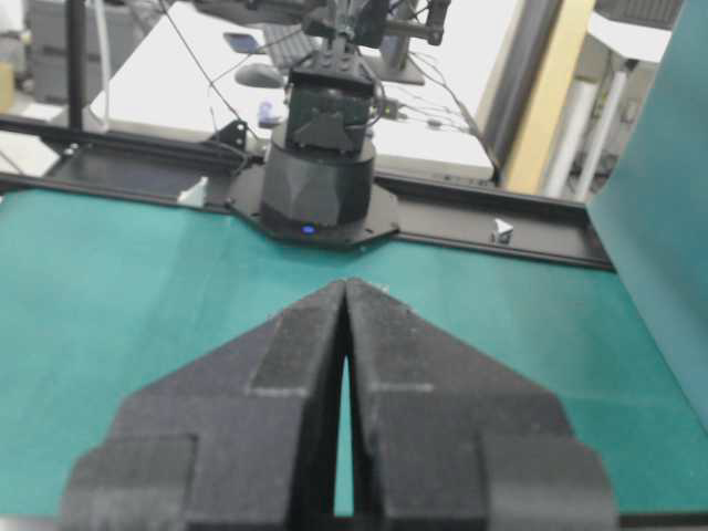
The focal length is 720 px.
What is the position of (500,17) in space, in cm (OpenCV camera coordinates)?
(39.8, -67.9, 188.2)

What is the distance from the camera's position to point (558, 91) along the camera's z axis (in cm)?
187.0

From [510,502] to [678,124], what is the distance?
772mm

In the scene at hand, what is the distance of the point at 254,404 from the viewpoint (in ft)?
0.283

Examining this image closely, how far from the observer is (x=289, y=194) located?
2.495 ft

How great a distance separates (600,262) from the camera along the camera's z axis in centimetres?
83.8

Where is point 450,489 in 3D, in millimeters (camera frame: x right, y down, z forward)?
(11, 23, 78)

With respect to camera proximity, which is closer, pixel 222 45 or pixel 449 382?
pixel 449 382

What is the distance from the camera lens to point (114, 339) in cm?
57.3

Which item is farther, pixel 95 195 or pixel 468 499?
pixel 95 195

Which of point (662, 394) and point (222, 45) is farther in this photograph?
point (222, 45)

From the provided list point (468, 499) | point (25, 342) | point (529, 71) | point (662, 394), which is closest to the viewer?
point (468, 499)

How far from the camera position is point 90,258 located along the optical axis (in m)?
0.659

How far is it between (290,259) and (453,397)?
65.0 cm

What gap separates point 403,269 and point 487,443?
681 mm

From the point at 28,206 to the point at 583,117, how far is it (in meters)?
1.584

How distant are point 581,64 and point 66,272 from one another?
5.521 ft

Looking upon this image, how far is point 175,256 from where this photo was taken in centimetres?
69.4

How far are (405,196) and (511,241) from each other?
14.1cm

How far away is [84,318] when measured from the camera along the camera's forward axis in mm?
588

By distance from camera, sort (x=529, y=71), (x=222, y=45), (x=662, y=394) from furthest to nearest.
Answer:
(x=529, y=71) > (x=222, y=45) > (x=662, y=394)

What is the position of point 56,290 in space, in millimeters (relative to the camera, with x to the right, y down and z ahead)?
(-247, 12, 609)

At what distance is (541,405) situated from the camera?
0.084m
